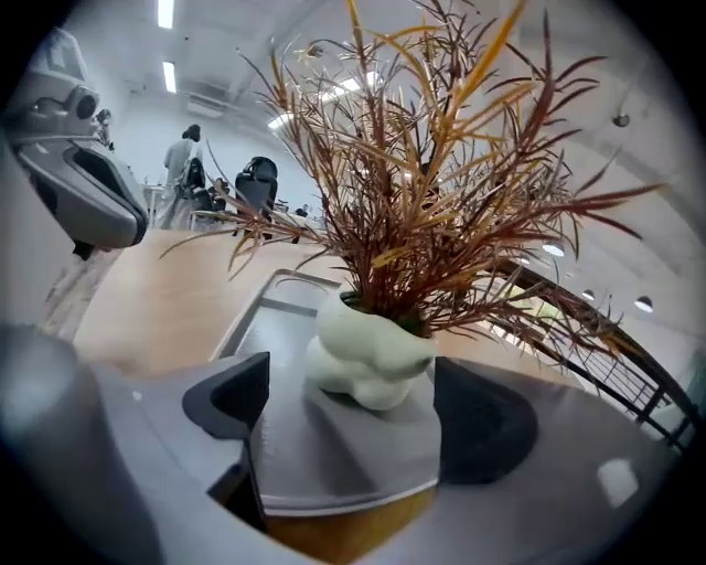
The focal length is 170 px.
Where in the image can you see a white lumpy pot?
(365, 353)

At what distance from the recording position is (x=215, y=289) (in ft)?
0.68

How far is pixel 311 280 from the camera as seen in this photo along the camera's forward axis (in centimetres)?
32.4

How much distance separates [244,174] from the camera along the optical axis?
0.96 m

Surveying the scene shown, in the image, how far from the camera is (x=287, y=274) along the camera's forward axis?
31.5 centimetres

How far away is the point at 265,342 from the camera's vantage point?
0.516 ft

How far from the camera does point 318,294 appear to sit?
11.26 inches

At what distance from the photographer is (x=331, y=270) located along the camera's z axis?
0.50m

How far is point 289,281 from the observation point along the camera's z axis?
11.78 inches
